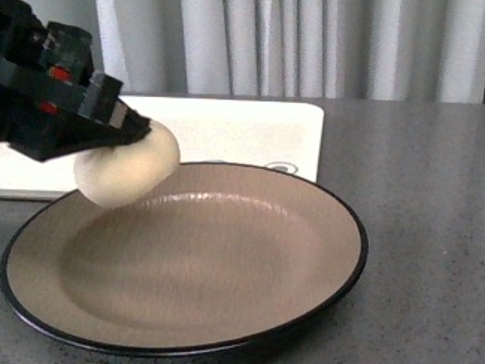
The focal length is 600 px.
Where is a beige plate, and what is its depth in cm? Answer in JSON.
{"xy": [233, 252], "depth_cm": 40.1}
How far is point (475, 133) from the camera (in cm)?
67.9
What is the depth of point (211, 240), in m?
0.413
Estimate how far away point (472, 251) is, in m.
0.452
